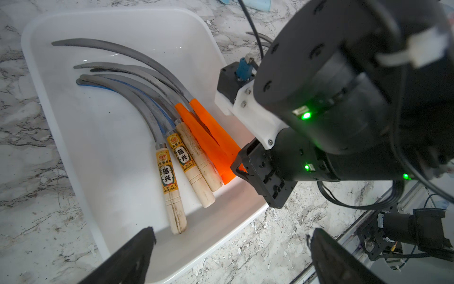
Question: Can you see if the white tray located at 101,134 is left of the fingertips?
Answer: yes

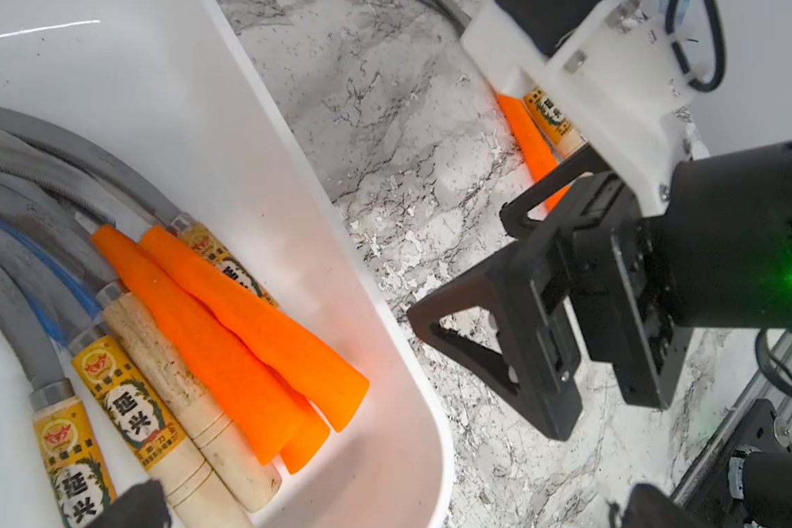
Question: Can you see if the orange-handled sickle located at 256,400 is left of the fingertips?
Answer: yes

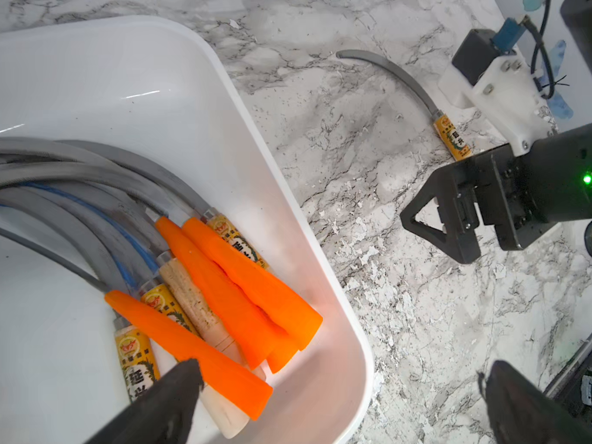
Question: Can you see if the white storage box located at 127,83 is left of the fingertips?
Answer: yes

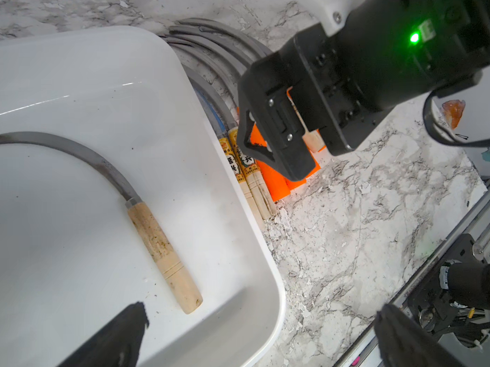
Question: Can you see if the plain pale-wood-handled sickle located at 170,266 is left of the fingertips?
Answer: yes

